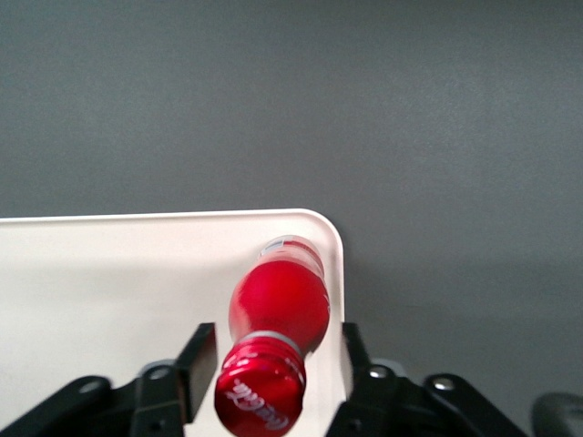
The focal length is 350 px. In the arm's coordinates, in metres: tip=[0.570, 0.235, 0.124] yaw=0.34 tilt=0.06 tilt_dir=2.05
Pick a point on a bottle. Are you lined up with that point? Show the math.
Bottle: pixel (278, 306)
Spot straight below the gripper: (273, 339)
Error right in the picture: about 0.002 m
Error up in the picture: about 0.014 m
Picture right, in the arm's axes = (cos(yaw), sin(yaw)) = (cos(0.34), sin(0.34)) = (0.943, 0.333)
Picture up, in the arm's axes = (-sin(yaw), cos(yaw)) = (-0.333, 0.943)
Move = error right * picture right + error up * picture up = 0.002 * (0.943, 0.333) + 0.014 * (-0.333, 0.943) = (-0.003, 0.014) m
Goal = tip + move = (0.570, 0.235) + (-0.003, 0.014) = (0.567, 0.249) m
Distance to move = sqrt((-0.003)^2 + 0.014^2) = 0.014 m
Lined up (within 0.02 m)? 0.014 < 0.02, so yes
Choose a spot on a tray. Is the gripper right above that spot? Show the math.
Tray: pixel (109, 273)
Spot straight below the gripper: (273, 339)
Error right in the picture: about -0.151 m
Error up in the picture: about 0.000 m
Picture right, in the arm's axes = (cos(yaw), sin(yaw)) = (cos(0.34), sin(0.34)) = (0.943, 0.333)
Picture up, in the arm's axes = (-sin(yaw), cos(yaw)) = (-0.333, 0.943)
Move = error right * picture right + error up * picture up = -0.151 * (0.943, 0.333) + 0.000 * (-0.333, 0.943) = (-0.142, -0.050) m
Goal = tip + move = (0.570, 0.235) + (-0.142, -0.050) = (0.428, 0.185) m
Distance to move = sqrt((-0.142)^2 + (-0.050)^2) = 0.151 m
Lined up (within 0.02 m)? 0.151 >= 0.02, so no
